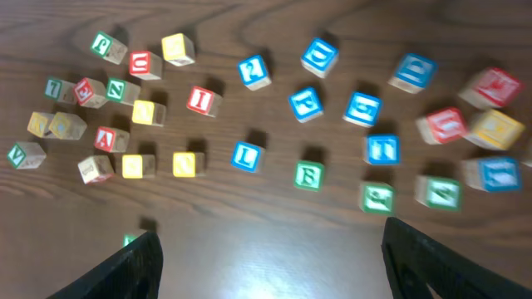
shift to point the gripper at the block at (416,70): 16.1 cm to the right / 2.9 cm up.
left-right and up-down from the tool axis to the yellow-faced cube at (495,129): 23.2 cm to the right / 2.3 cm down.
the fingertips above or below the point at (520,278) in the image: Above.
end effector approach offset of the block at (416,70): 22.2 cm.
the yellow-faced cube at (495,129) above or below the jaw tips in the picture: Above.
